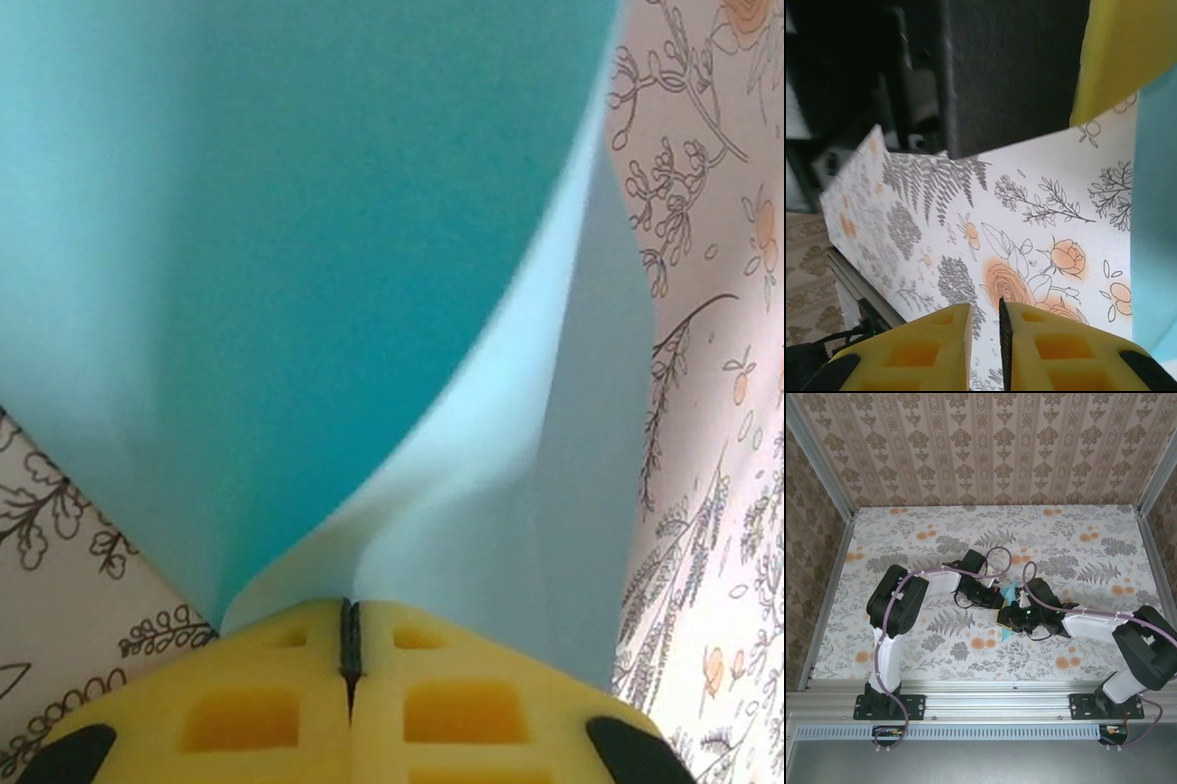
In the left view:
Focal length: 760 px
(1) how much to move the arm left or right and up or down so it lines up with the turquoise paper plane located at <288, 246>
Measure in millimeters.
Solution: left: 6 millimetres; up: 49 millimetres
